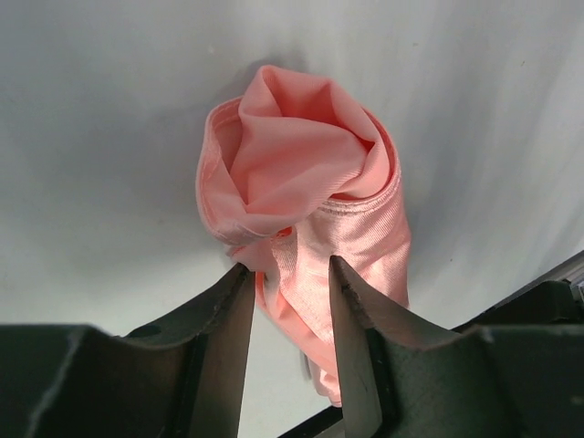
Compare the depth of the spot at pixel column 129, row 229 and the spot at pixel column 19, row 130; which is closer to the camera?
The spot at pixel column 19, row 130.

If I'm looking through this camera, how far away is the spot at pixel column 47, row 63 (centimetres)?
9.5 centimetres.

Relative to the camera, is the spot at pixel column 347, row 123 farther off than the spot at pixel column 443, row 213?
No.

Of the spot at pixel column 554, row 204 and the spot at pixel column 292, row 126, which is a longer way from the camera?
The spot at pixel column 554, row 204.

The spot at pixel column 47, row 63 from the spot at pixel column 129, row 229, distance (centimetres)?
6.0 centimetres.

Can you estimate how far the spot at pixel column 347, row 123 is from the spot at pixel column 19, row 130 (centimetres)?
10.0 centimetres.

